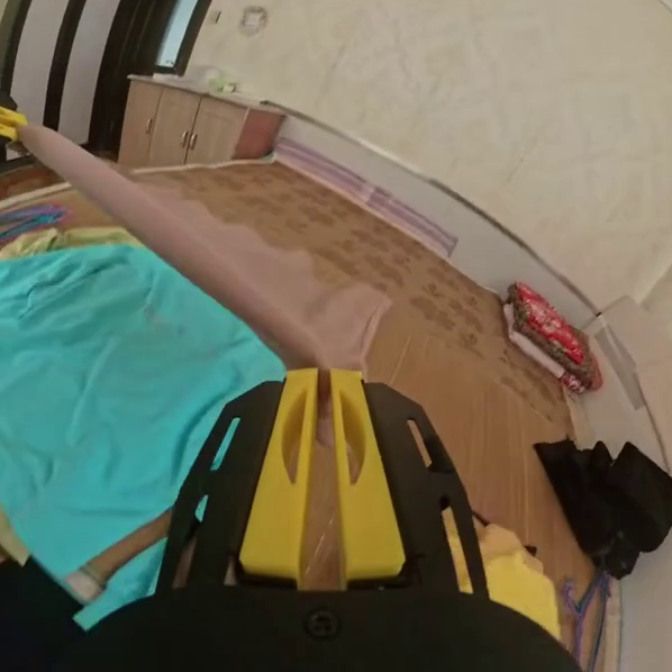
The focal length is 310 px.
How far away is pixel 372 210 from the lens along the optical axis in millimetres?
1818

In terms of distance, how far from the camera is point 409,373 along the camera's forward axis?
79.7cm

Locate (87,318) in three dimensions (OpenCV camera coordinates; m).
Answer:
(-0.435, -0.044, 0.446)

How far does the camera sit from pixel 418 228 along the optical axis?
1782 mm

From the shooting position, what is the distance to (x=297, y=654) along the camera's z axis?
0.032 meters

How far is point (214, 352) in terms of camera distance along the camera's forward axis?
20.10 inches

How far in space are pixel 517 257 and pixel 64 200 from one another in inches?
83.01

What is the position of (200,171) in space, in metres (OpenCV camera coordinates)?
(-0.624, -0.796, 1.305)

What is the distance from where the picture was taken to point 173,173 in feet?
3.845

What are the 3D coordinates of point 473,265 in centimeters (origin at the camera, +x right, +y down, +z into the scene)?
(81.8, -43.1, 176.3)

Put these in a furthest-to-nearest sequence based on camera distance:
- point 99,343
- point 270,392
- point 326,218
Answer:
point 326,218
point 99,343
point 270,392

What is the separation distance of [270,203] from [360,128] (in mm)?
906

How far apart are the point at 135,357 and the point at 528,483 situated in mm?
929

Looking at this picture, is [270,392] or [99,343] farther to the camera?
[99,343]

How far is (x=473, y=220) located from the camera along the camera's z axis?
1.672 meters

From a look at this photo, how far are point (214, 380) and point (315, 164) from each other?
1.797 meters

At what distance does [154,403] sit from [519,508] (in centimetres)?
79.0

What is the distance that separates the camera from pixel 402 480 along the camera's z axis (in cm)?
7.2

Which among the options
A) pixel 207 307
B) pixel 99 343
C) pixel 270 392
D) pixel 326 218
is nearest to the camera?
pixel 270 392

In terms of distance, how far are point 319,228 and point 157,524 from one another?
3.922 ft

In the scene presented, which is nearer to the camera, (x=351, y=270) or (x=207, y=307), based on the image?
(x=207, y=307)

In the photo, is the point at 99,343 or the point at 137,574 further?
the point at 99,343

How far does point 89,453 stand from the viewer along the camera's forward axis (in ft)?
1.011
